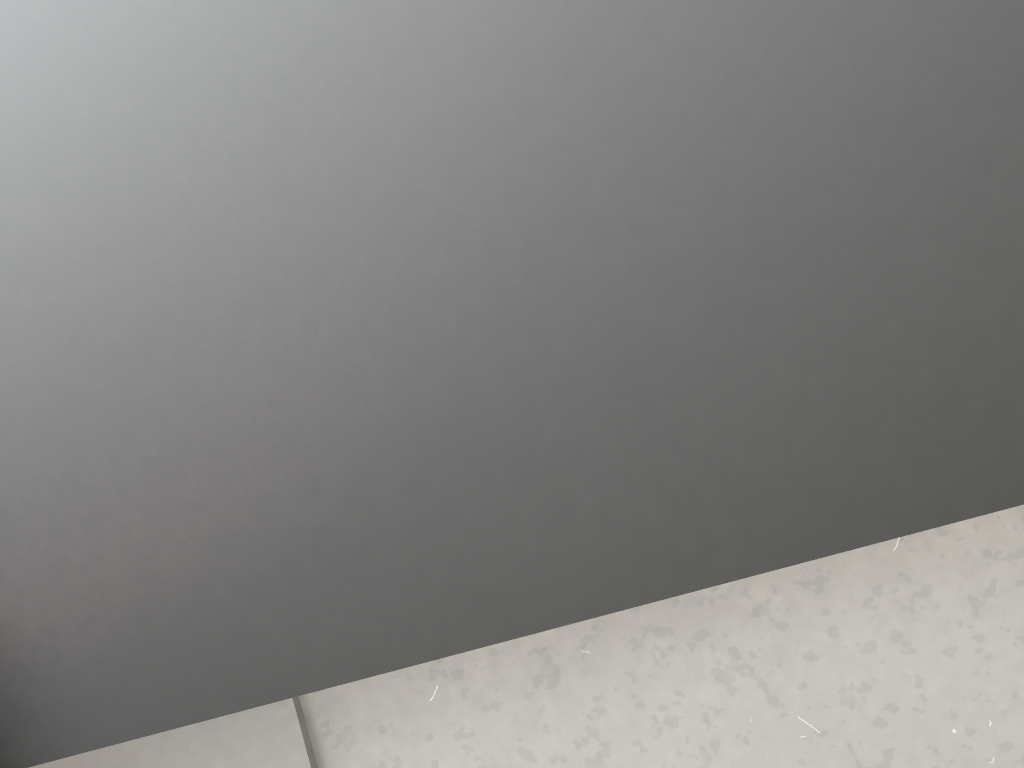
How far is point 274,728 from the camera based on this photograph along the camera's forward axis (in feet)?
2.72

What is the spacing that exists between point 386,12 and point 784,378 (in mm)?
179

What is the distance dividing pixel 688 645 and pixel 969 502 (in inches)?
6.84

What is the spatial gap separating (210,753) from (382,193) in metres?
0.35

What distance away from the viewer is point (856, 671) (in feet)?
2.78

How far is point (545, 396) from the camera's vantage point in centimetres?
59.4

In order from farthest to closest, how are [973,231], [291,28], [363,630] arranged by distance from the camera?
[363,630] → [973,231] → [291,28]

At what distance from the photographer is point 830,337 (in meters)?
0.61

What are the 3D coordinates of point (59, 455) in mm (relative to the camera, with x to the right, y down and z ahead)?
(-90, 14, 559)

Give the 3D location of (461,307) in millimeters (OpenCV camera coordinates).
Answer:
(-10, -15, 555)

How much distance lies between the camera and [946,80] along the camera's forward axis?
535 mm

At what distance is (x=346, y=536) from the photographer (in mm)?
622

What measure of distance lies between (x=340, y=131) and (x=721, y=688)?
0.39 m

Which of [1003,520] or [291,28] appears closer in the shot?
[291,28]

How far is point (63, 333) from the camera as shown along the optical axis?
20.61 inches

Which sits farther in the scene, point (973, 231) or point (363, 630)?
point (363, 630)

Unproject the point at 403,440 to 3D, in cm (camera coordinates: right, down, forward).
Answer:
(-2.3, 1.2, 59.3)

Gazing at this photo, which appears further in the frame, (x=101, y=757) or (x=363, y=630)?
(x=101, y=757)

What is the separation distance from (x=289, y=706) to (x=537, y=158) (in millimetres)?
351

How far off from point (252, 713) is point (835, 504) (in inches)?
9.05

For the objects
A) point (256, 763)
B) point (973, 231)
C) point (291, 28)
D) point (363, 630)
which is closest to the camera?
point (291, 28)

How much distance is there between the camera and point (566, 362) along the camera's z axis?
0.58 meters

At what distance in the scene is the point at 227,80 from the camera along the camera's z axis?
1.553 ft
